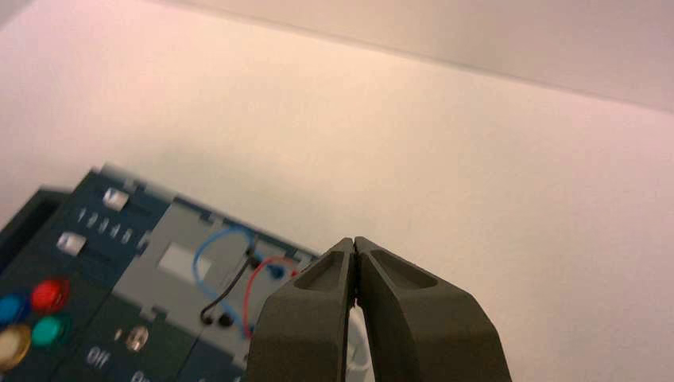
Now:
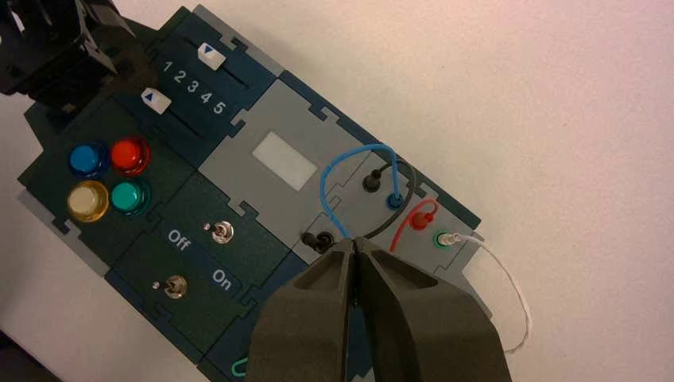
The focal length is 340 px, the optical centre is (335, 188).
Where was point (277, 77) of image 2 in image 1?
[172, 200]
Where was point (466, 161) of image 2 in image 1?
[350, 227]
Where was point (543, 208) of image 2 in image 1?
[420, 249]
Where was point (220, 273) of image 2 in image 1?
[138, 375]
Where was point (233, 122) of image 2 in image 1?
[139, 244]
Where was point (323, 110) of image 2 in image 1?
[210, 216]
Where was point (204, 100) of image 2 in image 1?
[114, 232]
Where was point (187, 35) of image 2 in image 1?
[96, 186]
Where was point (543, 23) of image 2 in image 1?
[381, 114]
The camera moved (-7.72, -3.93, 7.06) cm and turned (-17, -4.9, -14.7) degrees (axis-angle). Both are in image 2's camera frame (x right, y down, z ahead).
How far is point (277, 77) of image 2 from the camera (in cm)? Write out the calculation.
In image 1: (172, 200)
Lens distortion: small
With the camera's turn undone = (172, 200) rotated by (17, 4.9, 14.7) degrees = (214, 60)
Disparity in x = 214 - 277 = -63 px
Pixels from centre = 214 - 335 = -121 px
Depth = (focal length * move right - pixels from centre * move ahead) / disparity = (340 * (-7.72) - (-121) * 7.06) / (-63) = (-2624.8 - (-854.26)) / (-63) = -1770.54 / (-63) = 28.1 cm
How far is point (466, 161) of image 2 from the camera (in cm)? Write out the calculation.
In image 1: (350, 227)
Lens distortion: small
With the camera's turn undone = (350, 227) rotated by (17, 4.9, 14.7) degrees = (382, 133)
Disparity in x = 382 - 466 = -84 px
Pixels from centre = 382 - 335 = 47 px
Depth = (focal length * move right - pixels from centre * move ahead) / disparity = (340 * (-7.72) - 47 * 7.06) / (-84) = (-2624.8 - 331.82) / (-84) = -2956.62 / (-84) = 35.2 cm
